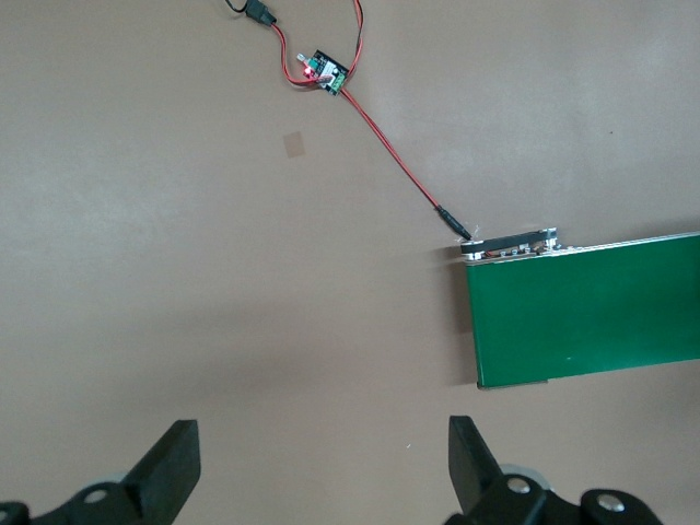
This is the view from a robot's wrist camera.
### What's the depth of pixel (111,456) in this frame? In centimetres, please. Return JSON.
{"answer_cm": 60.3}

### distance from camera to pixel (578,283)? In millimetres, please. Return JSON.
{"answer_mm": 486}

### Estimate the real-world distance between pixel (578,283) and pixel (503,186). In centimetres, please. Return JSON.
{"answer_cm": 15.1}

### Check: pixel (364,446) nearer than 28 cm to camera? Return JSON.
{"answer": false}

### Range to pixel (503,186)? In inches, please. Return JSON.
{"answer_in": 21.4}

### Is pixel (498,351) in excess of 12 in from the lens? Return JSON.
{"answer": true}

